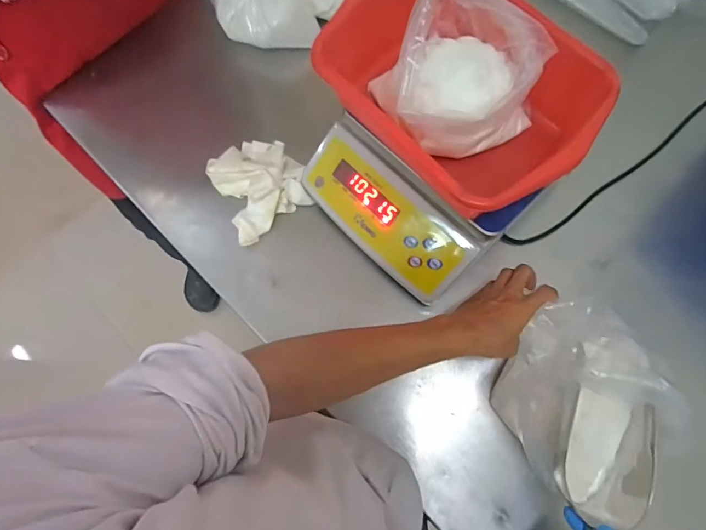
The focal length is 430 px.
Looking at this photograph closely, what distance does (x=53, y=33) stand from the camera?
2.144 ft

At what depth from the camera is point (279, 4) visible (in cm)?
65.6

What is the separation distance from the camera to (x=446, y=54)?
1.545 feet

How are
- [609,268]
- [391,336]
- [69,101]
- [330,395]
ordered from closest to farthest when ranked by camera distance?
1. [330,395]
2. [391,336]
3. [609,268]
4. [69,101]

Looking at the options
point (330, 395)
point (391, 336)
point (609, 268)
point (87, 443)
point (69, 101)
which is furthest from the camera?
point (69, 101)

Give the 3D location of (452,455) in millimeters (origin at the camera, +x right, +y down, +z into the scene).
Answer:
(123, 235, 529)

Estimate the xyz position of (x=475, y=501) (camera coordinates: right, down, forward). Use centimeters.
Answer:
(14.8, 28.4, 51.4)

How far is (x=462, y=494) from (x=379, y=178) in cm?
39.9

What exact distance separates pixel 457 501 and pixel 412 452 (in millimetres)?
74

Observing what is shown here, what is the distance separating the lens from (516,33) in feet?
1.436

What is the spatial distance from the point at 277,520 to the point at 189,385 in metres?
0.094

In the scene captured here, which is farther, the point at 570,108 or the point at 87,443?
the point at 570,108

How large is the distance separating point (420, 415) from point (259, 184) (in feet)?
1.237

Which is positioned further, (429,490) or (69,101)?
(69,101)

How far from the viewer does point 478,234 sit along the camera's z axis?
19.62 inches

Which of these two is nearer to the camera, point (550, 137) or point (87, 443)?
point (87, 443)

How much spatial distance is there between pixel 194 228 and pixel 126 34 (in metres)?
0.390

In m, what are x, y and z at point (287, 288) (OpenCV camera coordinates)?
(-0.091, 0.033, 0.605)

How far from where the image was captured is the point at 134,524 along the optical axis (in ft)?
0.579

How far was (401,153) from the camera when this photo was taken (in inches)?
20.40

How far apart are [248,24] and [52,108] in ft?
1.164

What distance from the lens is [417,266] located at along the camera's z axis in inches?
21.38

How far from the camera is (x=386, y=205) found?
550 mm
